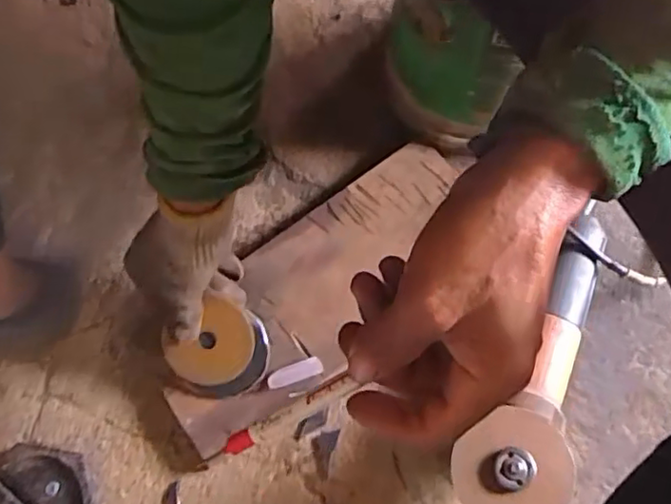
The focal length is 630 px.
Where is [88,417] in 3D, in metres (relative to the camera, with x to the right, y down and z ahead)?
(-0.216, 0.146, 0.556)

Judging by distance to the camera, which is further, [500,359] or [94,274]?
[94,274]

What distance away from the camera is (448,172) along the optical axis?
620 millimetres

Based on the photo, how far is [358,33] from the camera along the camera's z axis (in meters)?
0.704

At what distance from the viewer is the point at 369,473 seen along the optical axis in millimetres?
532

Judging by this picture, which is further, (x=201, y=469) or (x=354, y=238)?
(x=354, y=238)

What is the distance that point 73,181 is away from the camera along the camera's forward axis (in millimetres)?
651

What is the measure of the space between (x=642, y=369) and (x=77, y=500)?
1.636ft

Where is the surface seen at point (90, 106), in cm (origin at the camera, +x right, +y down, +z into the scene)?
(-26.4, -15.8, 69.3)

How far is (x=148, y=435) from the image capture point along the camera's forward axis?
0.549 metres

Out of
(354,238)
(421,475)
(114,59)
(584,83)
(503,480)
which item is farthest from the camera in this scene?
(114,59)

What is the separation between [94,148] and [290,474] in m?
0.390

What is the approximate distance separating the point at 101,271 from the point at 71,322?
0.055 m

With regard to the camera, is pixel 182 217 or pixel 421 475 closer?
pixel 182 217

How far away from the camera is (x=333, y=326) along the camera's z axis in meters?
0.568

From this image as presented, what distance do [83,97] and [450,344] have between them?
1.927ft

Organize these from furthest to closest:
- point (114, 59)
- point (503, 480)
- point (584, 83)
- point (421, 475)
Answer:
point (114, 59) → point (421, 475) → point (503, 480) → point (584, 83)

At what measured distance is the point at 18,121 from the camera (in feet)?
2.181

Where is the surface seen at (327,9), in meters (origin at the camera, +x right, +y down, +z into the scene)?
(-0.009, -0.271, 0.711)

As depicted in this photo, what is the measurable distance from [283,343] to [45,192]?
0.969 feet

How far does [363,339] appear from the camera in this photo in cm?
27.4

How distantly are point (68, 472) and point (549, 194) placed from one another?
1.511ft

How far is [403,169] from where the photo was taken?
2.041 feet
